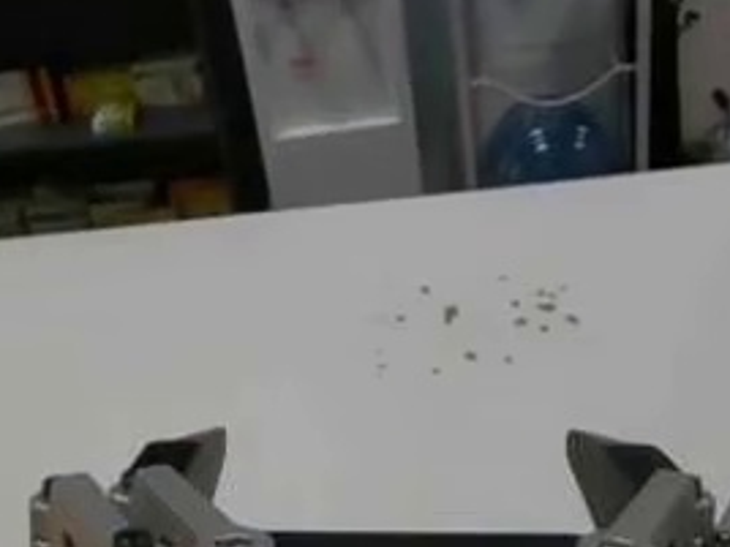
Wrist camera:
Prompt: I need the actual distance from pixel (x=486, y=439) to pixel (x=660, y=77), not the on-screen one. Give it in cm.
Response: Around 161.2 cm

Prompt: How far is pixel (x=619, y=44) from where the picture was taken, in cm?
Response: Around 192.0 cm

Prompt: Quick sanity check: pixel (x=241, y=518) more than 80 cm out from the camera? Yes or no?
Response: No

Prompt: In this photo, does pixel (x=486, y=439) lie less than 60 cm from the point the shot was taken from? Yes or no?
Response: Yes

Prompt: Tell me the distance between the camera and pixel (x=72, y=404). Give it in cm.
Response: Around 50.3 cm

Prompt: What is the distance between the camera and pixel (x=156, y=20), in cm?
Response: Around 195.1 cm

Prompt: How far from pixel (x=72, y=404) is pixel (x=475, y=518), in cm?
Response: Around 24.1 cm

